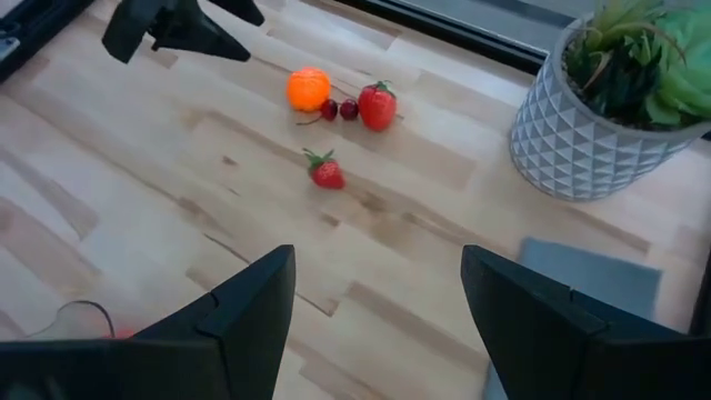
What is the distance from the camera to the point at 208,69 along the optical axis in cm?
48.3

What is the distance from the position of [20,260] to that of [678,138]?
24.67 inches

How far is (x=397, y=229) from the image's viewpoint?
377 millimetres

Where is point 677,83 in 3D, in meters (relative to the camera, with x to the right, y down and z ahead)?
(0.215, -0.075, 0.238)

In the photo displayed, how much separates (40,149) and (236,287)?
53.8 centimetres

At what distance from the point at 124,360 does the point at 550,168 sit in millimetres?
373

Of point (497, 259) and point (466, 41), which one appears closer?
point (497, 259)

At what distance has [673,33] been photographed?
246 mm

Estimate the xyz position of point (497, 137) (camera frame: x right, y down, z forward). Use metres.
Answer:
(0.162, -0.068, 0.408)

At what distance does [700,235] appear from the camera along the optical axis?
0.349m

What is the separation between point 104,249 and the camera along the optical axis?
0.395 metres

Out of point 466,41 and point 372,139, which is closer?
point 372,139

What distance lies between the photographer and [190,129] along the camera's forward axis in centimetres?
44.7

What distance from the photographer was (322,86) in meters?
0.419

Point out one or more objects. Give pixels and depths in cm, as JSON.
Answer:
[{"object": "grey slab", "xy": [589, 278], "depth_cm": 32.5}]

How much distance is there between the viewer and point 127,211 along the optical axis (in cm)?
41.1

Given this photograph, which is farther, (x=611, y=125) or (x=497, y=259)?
(x=611, y=125)

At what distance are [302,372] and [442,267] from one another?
0.543 ft
